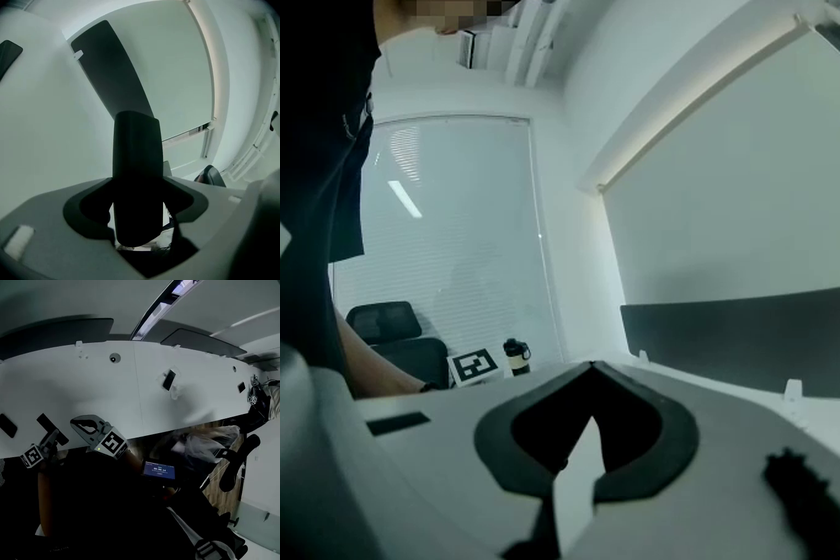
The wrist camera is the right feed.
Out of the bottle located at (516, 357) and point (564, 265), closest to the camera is the bottle located at (516, 357).
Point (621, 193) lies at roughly 936 mm from the camera.
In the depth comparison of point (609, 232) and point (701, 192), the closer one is point (701, 192).
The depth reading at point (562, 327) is 986 mm.
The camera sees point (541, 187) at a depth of 1063 mm.
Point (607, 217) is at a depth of 1120 mm.
